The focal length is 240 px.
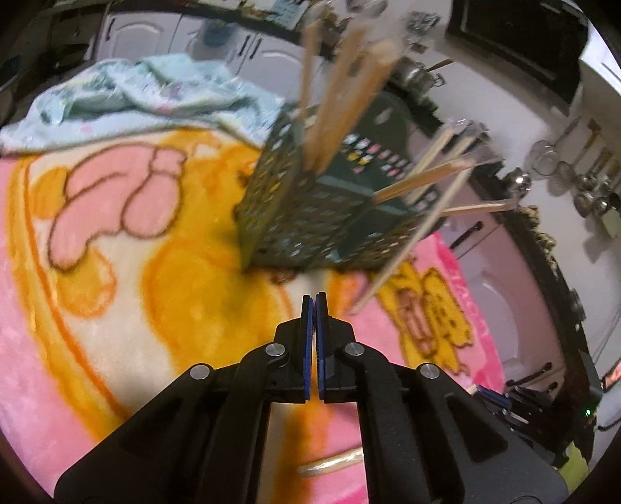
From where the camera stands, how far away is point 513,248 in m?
0.399

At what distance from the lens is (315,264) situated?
233mm

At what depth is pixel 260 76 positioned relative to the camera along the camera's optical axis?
1.042 metres

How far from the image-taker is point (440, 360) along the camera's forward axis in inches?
9.78

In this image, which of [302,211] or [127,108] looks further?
[127,108]

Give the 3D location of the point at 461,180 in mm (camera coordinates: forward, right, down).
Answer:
(191, 146, -64)

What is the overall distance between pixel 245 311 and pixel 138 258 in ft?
0.315

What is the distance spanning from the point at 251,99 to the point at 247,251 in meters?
0.297

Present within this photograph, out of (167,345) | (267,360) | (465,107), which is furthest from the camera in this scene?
(465,107)

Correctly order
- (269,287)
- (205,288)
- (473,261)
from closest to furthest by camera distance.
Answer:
(205,288), (269,287), (473,261)

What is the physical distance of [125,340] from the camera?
0.114 meters

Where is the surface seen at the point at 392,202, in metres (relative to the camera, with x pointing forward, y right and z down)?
(0.198, 0.072, -0.038)

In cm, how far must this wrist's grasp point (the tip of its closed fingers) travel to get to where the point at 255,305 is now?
6.9

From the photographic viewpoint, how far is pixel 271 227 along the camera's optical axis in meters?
0.163

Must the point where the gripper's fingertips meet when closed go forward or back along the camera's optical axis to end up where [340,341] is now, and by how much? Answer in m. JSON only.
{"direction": "back", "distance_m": 0.046}

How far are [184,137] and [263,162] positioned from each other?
171 millimetres

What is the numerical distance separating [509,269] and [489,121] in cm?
91.0

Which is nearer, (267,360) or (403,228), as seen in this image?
(267,360)

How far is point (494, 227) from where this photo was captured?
0.444 m

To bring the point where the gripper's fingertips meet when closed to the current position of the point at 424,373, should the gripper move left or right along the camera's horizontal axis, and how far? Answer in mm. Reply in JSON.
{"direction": "right", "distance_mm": 36}

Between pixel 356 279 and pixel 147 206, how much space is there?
226mm

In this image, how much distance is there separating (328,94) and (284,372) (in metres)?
0.110

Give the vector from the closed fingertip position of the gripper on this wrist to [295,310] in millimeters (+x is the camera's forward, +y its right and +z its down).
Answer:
(68, -12, 20)

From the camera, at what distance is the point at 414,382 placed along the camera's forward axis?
6.2cm

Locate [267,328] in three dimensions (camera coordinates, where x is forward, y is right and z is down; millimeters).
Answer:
(176, -33, 63)

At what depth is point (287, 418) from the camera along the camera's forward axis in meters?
0.138

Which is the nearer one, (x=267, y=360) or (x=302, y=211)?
(x=267, y=360)
